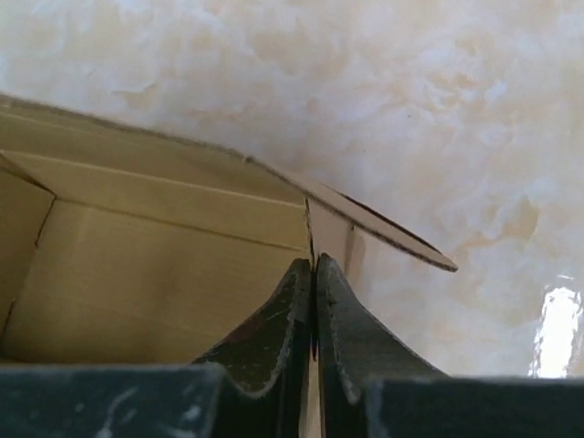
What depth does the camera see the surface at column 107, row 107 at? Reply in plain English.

The surface at column 107, row 107 lies at roughly 29.5 centimetres from the camera.

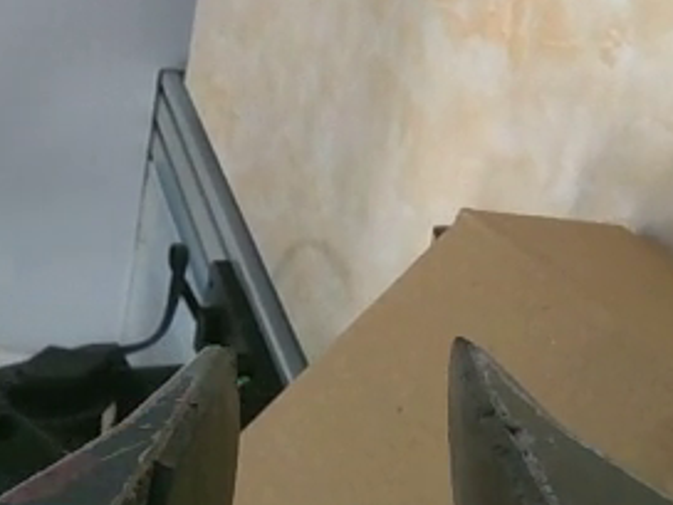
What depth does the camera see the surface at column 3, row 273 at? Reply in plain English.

The surface at column 3, row 273 lies at roughly 78.4 centimetres from the camera.

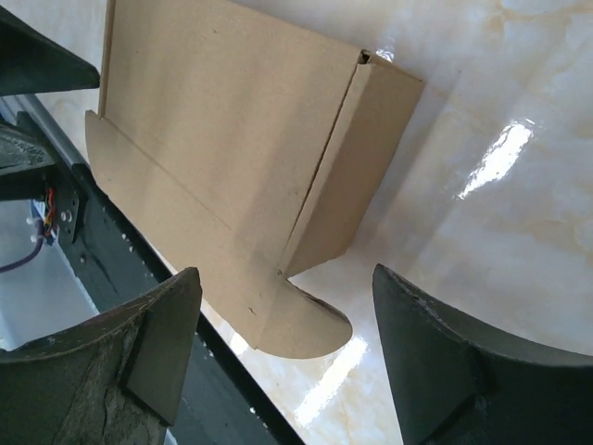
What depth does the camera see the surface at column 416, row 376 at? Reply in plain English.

The surface at column 416, row 376 lies at roughly 10.0 centimetres from the camera.

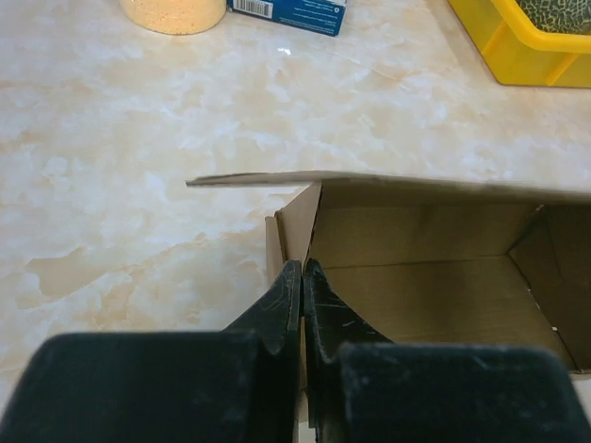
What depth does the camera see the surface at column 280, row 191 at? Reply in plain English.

The surface at column 280, row 191 lies at roughly 26.5 centimetres from the camera.

